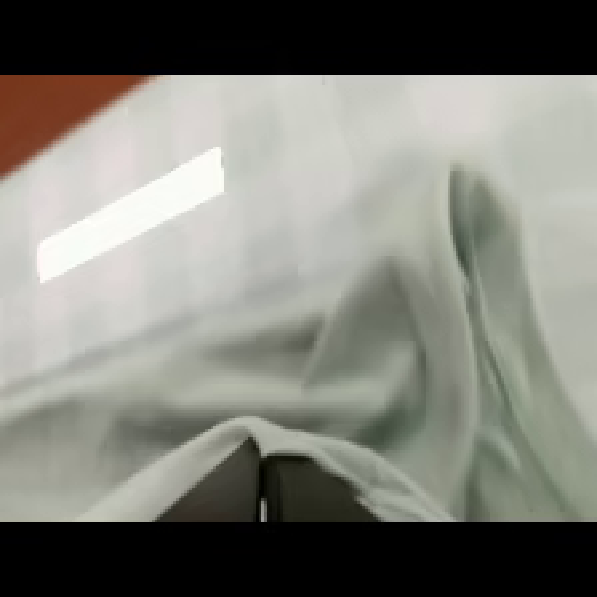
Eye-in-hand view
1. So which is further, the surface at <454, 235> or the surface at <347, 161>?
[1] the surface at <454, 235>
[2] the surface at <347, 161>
[2]
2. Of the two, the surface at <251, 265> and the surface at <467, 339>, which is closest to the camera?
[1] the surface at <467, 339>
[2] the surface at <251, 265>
[1]
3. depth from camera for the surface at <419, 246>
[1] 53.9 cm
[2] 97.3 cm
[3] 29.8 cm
[3]
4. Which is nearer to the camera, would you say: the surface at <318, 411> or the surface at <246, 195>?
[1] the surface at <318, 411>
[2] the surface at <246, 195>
[1]
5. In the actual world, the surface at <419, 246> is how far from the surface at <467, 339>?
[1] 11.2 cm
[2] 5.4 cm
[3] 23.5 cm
[2]
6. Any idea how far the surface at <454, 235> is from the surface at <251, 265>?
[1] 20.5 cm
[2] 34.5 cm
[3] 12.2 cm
[3]
